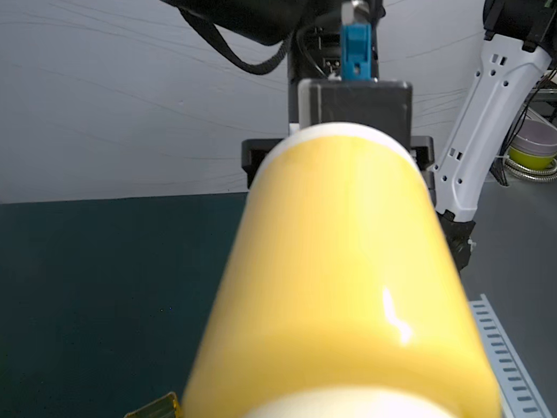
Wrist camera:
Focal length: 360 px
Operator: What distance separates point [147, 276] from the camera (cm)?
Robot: about 58.0 cm
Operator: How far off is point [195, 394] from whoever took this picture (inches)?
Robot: about 2.8 in
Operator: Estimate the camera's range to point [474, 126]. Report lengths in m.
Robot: about 0.373 m
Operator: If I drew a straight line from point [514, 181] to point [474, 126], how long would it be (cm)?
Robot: about 41.6 cm
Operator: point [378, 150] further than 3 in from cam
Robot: yes
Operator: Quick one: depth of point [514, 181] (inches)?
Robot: about 26.9 in
